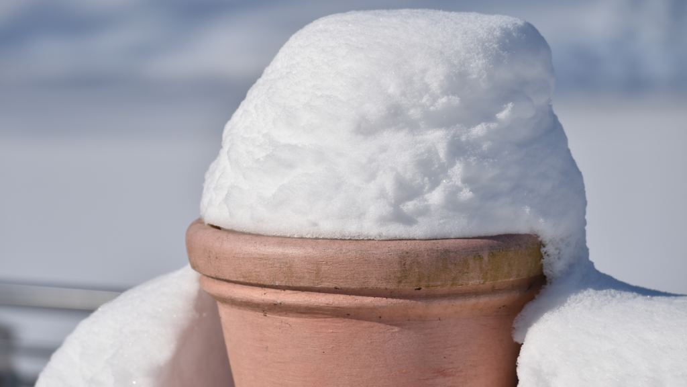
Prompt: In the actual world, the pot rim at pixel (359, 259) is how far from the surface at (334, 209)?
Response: Around 5.1 centimeters.

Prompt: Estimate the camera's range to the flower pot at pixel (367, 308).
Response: Around 62.3 centimeters.

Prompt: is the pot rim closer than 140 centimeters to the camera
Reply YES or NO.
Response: YES.

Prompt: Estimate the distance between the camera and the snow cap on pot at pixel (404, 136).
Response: Around 64.1 centimeters.

